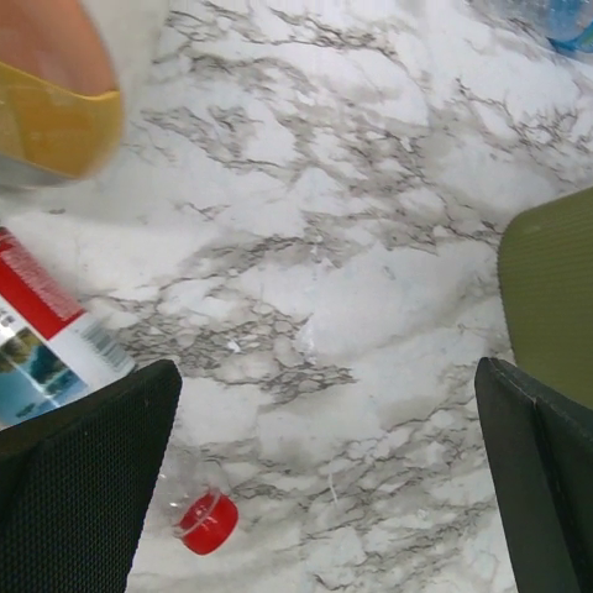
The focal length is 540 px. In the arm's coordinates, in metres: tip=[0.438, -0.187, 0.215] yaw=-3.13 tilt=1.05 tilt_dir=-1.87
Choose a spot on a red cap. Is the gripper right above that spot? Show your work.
Red cap: at (206, 524)
Where the gripper would land: (182, 363)
Offset right in the image: about 0.006 m
Offset up in the image: about -0.084 m
Image right, in the arm's axes = (cos(yaw), sin(yaw)) = (cos(-3.13), sin(-3.13)) = (-1.000, -0.012)
Image up, in the arm's axes = (-sin(yaw), cos(yaw)) = (0.012, -1.000)
Move = offset right * image right + offset up * image up = 0.006 * (-1.000, -0.012) + (-0.084) * (0.012, -1.000) = (-0.007, 0.084) m
New position = tip + move = (0.438, -0.187) + (-0.007, 0.084) = (0.431, -0.103) m
Distance to move = sqrt((-0.007)^2 + 0.084^2) = 0.084 m
Lined up (within 0.02 m)? 0.084 >= 0.02, so no
